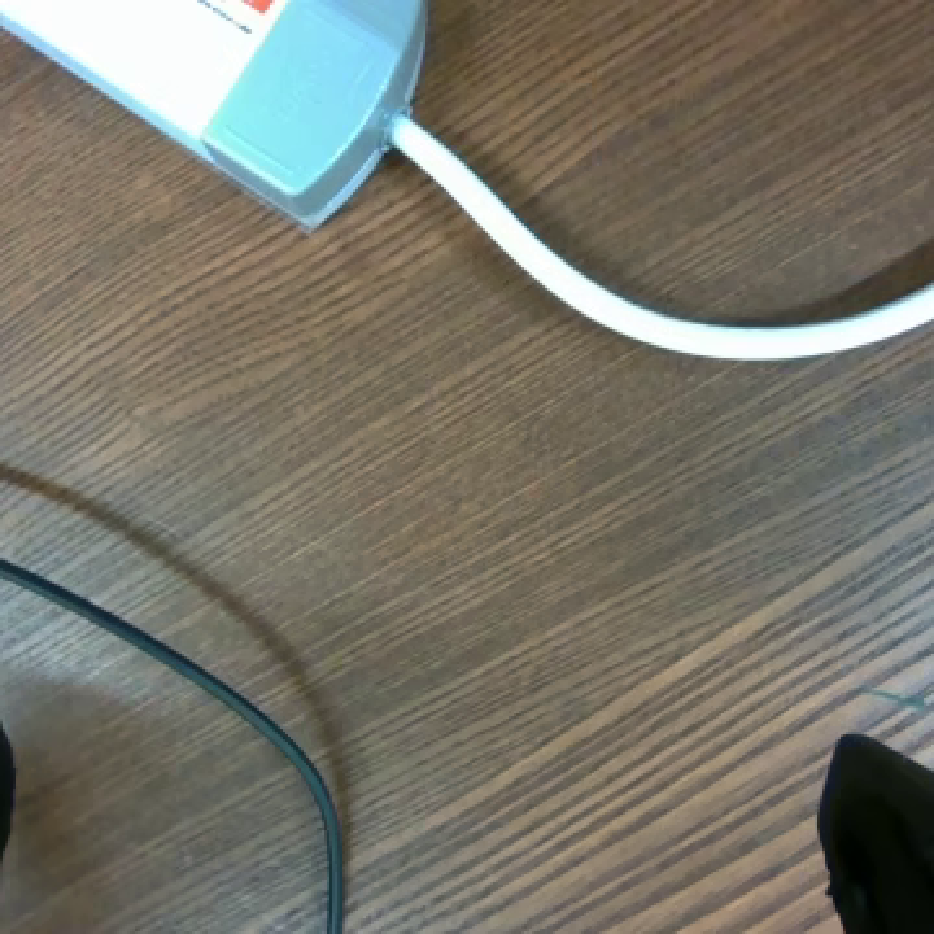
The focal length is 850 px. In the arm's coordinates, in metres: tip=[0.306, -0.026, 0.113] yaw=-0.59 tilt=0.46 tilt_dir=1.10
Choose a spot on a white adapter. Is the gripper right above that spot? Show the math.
White adapter: pixel (265, 79)
Where the gripper would land: (446, 612)
Offset right in the picture ~ -0.042 m
Offset up in the picture ~ 0.128 m
Picture right, in the arm's axes = (cos(yaw), sin(yaw)) = (cos(-0.59), sin(-0.59)) = (0.831, -0.556)
Picture up, in the arm's axes = (-sin(yaw), cos(yaw)) = (0.556, 0.831)
Move = offset right * picture right + offset up * picture up = -0.042 * (0.831, -0.556) + 0.128 * (0.556, 0.831) = (0.036, 0.130) m
New position = tip + move = (0.306, -0.026) + (0.036, 0.130) = (0.342, 0.104) m
Distance to move = sqrt(0.036**2 + 0.130**2) = 0.135 m
Lined up (within 0.02 m)? 0.135 >= 0.02, so no
